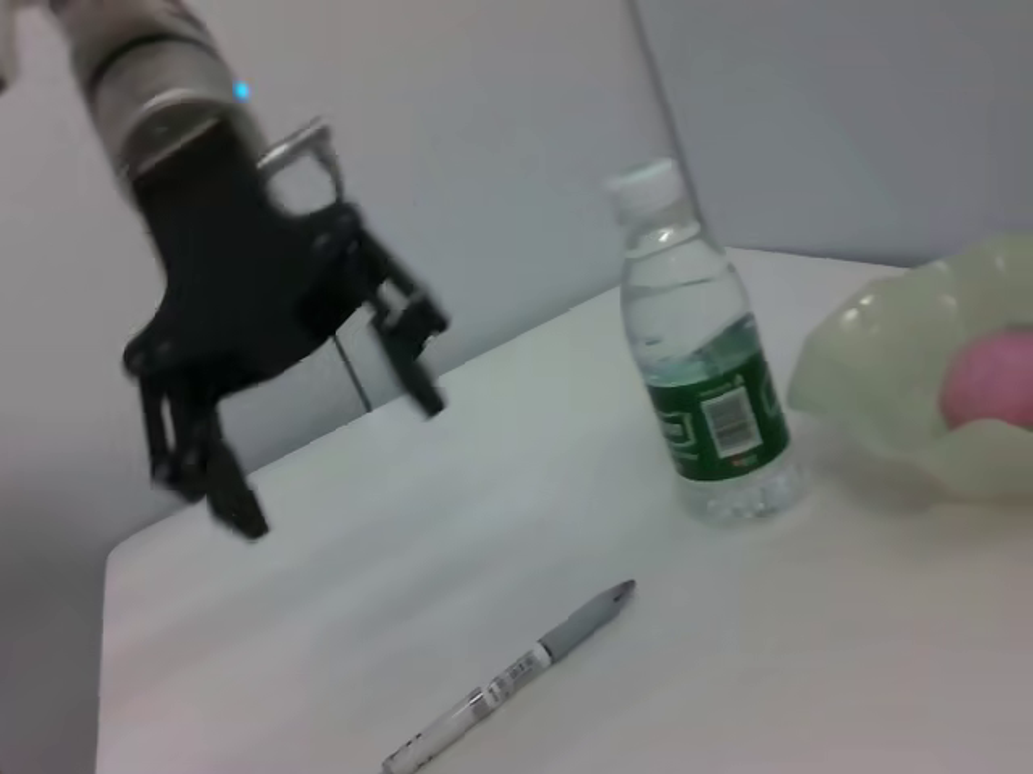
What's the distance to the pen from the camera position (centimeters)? 44.4
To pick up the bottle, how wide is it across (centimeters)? 5.8
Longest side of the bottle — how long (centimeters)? 17.5
